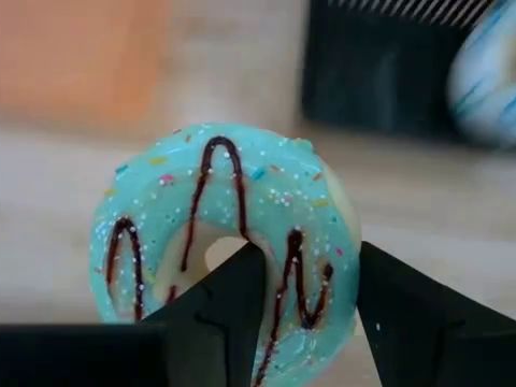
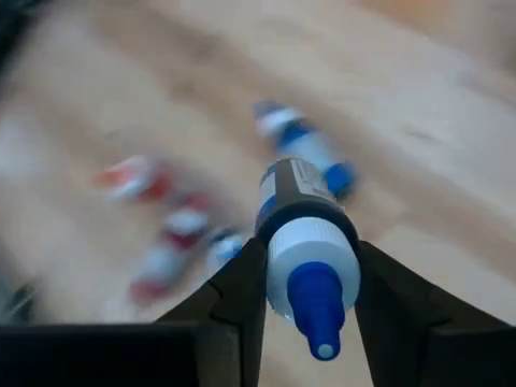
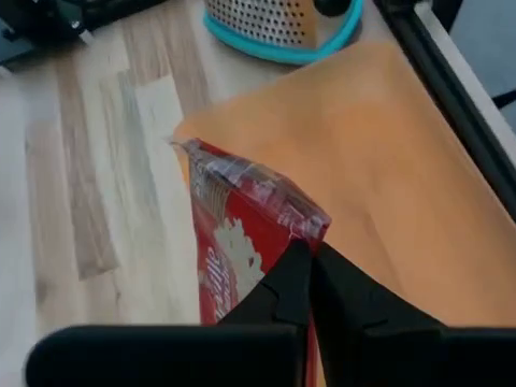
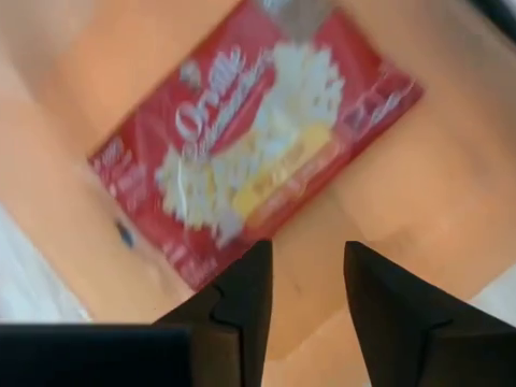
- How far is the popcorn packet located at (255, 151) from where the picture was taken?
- 19.1 cm.
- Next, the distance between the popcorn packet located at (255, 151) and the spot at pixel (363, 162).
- 5.9 cm.
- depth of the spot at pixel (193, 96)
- 20.2 cm.
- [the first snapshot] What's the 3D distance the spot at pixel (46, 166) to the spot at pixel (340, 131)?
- 17.9 cm.
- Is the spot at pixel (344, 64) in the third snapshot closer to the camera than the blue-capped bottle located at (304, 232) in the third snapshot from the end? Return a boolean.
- False
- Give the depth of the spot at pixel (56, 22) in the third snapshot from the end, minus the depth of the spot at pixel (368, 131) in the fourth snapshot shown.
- 29.5 cm.
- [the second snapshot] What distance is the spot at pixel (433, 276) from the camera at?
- 27.5 cm.
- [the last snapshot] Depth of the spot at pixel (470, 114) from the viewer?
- 17.2 cm.
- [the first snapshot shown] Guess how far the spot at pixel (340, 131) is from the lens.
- 22.4 cm.
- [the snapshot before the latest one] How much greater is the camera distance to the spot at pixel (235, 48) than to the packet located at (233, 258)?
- 20.7 cm.
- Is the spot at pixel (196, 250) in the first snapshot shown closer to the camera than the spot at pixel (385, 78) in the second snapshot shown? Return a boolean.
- True
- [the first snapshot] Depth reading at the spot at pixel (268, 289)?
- 9.5 cm.
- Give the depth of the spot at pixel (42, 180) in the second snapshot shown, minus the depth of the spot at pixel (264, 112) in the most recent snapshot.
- 26.6 cm.
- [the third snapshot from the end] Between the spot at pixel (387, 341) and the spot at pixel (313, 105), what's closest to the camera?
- The spot at pixel (387, 341).
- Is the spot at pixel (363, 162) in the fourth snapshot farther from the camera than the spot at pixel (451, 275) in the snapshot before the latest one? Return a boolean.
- False
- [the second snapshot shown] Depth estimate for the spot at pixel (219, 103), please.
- 36.8 cm.
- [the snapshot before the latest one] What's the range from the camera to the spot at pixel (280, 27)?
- 31.2 cm.
